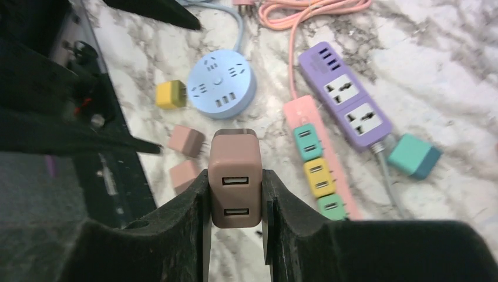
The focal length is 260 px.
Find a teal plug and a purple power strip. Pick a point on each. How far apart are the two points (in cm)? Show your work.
Teal plug: at (414, 157), depth ~ 29.7 cm
Purple power strip: at (353, 108), depth ~ 32.6 cm
Offset in the image plane ~ 8.5 cm
Depth offset = 32.6 - 29.7 = 2.9 cm
Straight-line distance = sqrt(offset in the image plane**2 + depth offset**2) = sqrt(8.5**2 + 2.9**2) = 9.0 cm
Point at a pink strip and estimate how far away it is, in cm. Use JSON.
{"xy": [299, 108], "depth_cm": 34.9}
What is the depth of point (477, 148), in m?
0.304
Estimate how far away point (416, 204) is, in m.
0.308
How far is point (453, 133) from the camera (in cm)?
31.5
